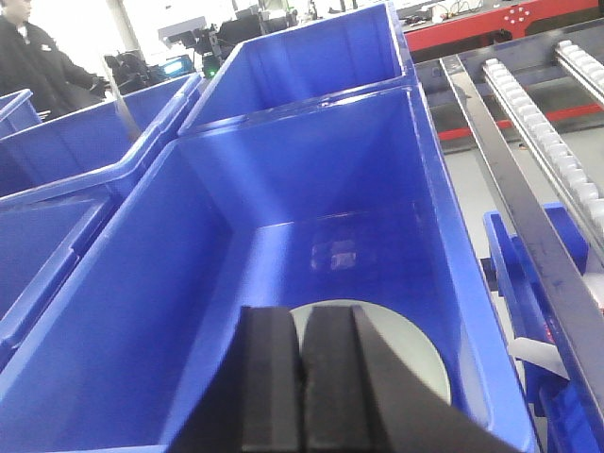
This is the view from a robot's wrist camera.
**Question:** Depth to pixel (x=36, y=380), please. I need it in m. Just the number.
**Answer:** 0.359

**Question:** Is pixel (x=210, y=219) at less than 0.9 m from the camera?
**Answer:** yep

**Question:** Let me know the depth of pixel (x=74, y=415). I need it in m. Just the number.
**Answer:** 0.387

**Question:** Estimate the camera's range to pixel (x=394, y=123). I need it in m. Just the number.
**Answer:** 0.608

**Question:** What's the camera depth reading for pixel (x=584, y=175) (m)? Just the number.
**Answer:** 0.625

